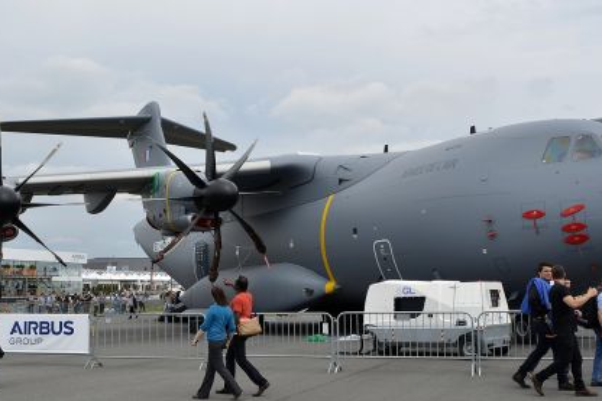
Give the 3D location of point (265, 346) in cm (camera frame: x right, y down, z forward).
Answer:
(-80, 332, 1806)

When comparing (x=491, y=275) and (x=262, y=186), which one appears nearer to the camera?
(x=491, y=275)

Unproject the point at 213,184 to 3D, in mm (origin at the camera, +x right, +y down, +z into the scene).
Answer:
(-2081, -376, 19016)

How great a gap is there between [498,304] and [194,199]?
7640 mm

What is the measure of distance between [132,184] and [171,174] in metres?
1.83

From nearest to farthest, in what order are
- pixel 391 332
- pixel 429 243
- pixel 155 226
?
pixel 391 332 < pixel 429 243 < pixel 155 226

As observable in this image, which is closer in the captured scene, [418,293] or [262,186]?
[418,293]

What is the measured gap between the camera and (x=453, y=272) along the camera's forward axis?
57.8 ft

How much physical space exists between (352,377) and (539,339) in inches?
119

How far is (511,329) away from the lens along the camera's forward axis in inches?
628

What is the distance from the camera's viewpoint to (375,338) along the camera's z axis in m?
15.3

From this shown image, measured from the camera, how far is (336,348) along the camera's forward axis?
13.5m

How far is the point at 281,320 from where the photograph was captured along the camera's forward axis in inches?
796

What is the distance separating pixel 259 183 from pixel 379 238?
17.6 ft

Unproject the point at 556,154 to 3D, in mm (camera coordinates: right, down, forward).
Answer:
(5100, -923, 15861)

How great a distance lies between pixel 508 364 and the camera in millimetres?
13735

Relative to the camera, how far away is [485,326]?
14313 mm

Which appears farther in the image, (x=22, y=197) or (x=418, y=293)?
(x=22, y=197)

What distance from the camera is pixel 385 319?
15.0 m

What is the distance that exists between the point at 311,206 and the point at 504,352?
24.9 ft

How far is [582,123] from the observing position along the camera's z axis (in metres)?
16.2

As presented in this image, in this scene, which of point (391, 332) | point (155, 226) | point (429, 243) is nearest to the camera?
point (391, 332)

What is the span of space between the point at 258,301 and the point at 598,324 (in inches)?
478
